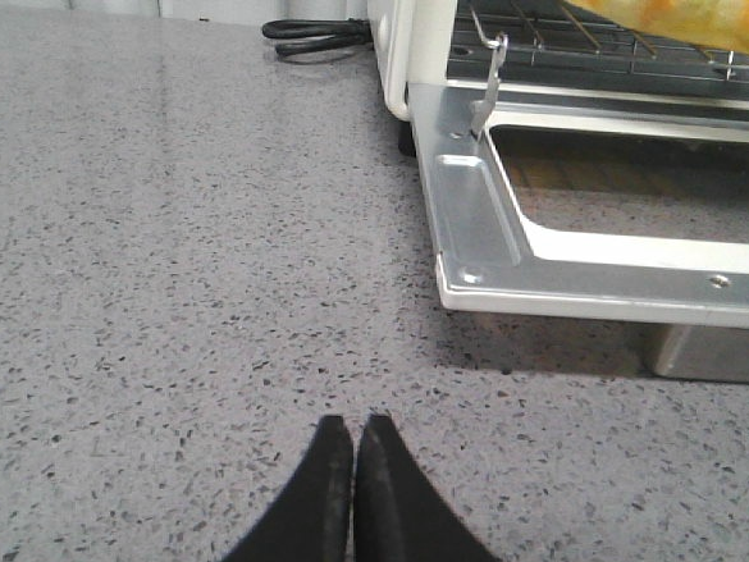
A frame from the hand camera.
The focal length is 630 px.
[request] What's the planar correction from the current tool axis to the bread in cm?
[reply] Just 14.5 cm to the right and 7.9 cm up.
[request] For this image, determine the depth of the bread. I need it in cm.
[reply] Looks like 25.1 cm.
